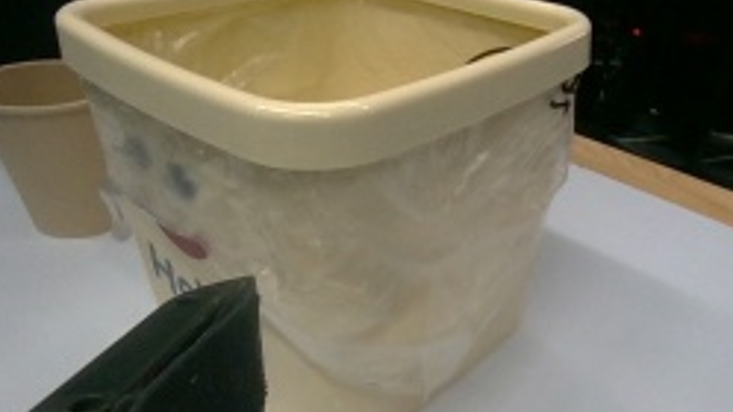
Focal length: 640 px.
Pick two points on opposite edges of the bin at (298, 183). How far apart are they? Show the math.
Actual span ≈ 17.8 cm
Opposite edges: (134, 236), (563, 175)
Apparent span = √((563 - 134)² + (236 - 175)²) = 433 px
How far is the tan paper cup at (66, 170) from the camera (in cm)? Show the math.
Actual span ≈ 10.3 cm
Opposite edges: (9, 67), (101, 231)
Apparent span = √((101 - 9)² + (231 - 67)²) = 188 px
Depth = focal length × actual span / apparent span = 640 × 10.3 / 188 = 35.1 cm
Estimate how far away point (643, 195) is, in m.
0.463
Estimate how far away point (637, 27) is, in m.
1.626
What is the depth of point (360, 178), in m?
0.184
